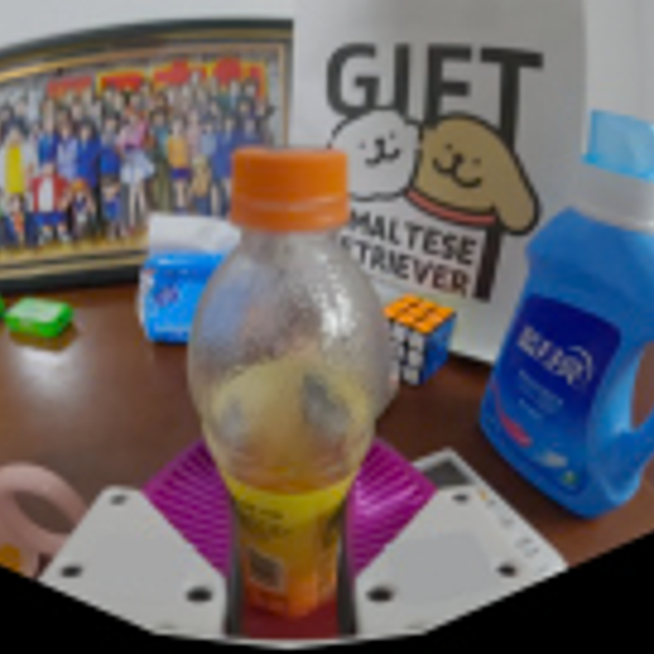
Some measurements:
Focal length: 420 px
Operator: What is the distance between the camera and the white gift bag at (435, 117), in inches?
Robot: The depth is 12.7 inches.
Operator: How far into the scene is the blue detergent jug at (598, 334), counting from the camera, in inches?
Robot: About 8.0 inches.
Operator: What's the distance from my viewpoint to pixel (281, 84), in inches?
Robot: Somewhere near 19.9 inches.
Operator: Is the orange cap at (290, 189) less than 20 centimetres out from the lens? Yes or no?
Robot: yes
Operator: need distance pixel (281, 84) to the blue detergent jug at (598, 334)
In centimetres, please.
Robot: Roughly 50.4 centimetres.
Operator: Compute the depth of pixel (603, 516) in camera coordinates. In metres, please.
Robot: It's roughly 0.224 metres from the lens.
